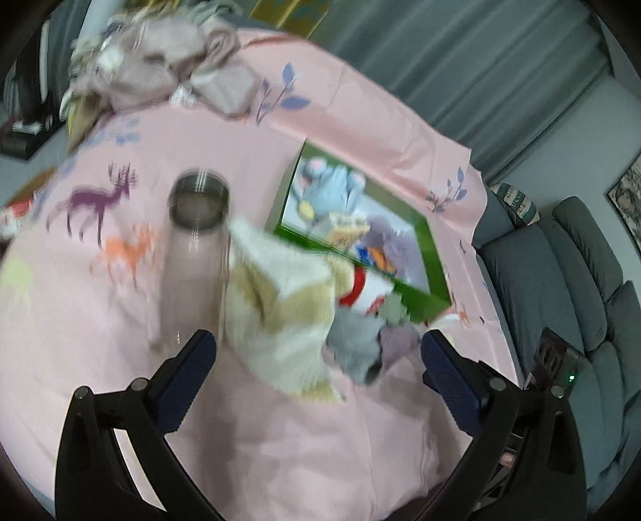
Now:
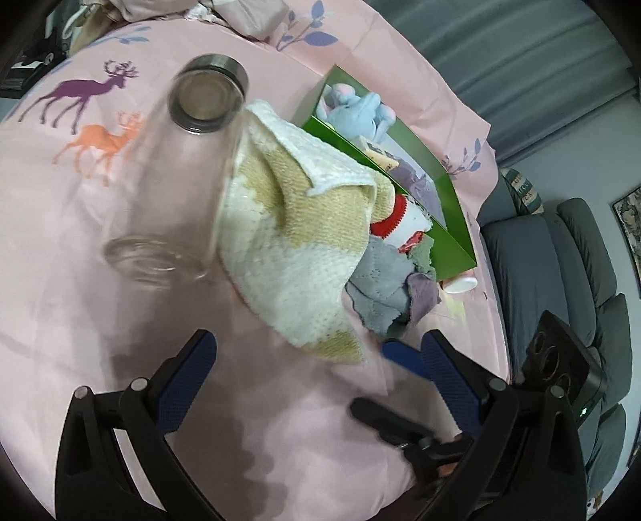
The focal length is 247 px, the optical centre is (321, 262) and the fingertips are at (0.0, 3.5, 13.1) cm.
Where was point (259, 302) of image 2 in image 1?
[256, 368]
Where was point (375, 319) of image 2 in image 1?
[353, 366]
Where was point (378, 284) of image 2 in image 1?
[352, 341]
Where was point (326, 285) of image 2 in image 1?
[304, 352]
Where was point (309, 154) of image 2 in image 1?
[275, 266]
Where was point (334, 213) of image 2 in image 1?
[301, 303]
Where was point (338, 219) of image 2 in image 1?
[304, 307]
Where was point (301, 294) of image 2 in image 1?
[285, 360]
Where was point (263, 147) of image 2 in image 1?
[243, 262]
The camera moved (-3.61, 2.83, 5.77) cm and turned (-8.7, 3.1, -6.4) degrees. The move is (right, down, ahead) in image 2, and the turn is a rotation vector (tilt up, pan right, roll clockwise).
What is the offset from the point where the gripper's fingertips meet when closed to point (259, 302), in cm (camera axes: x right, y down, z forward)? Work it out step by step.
Same point in image 1: (256, 368)
Lens distortion: too large to triangulate
Estimated depth ≈ 13.7 cm
Right of the camera ≈ -3.6 cm
Down from the camera ≈ 2.3 cm
Offset = (right, down, depth) − fingertips = (-3.6, 2.3, 13.7) − (0.0, 3.5, 13.1) = (-3.6, -1.2, 0.6) cm
Is that point where the fingertips would close? maybe
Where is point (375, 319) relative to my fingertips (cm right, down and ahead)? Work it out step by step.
Same point in image 1: (353, 366)
Lens distortion: small
With the camera's turn undone = (353, 366) rotated by (8.7, -3.1, 6.4) degrees = (329, 326)
Shift in x = 329 − 375 = -46 px
Pixels from centre = 329 − 321 = 8 px
Depth = (focal length × move right − pixels from centre × move ahead) ÷ shift = (247 × (-3.61) − 8 × 5.77) ÷ (-46) = (-891.67 − 46.16) ÷ (-46) = -937.83 ÷ (-46) = 20.4 cm
Right of the camera ≈ 4.6 cm
Down from the camera ≈ 4.9 cm
Offset = (right, down, depth) − fingertips = (4.6, 4.9, 20.4) − (0.0, 3.5, 13.1) = (4.6, 1.4, 7.3) cm
Is that point where the fingertips would close? no
